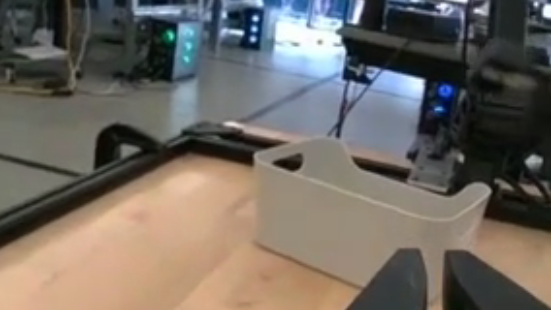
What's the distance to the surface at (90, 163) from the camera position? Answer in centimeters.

307.9cm

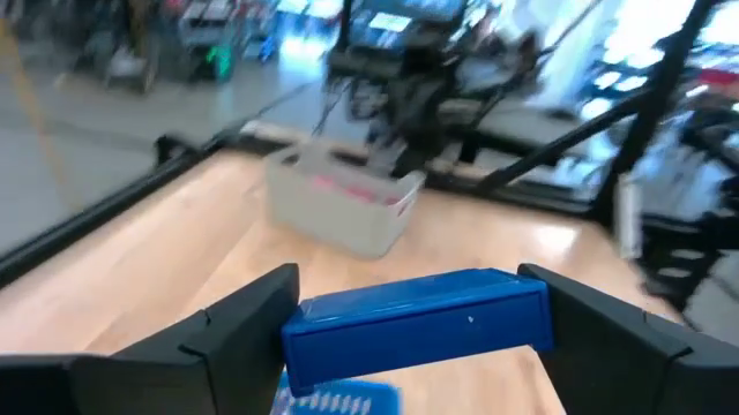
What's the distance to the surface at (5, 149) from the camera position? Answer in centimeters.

215.2cm

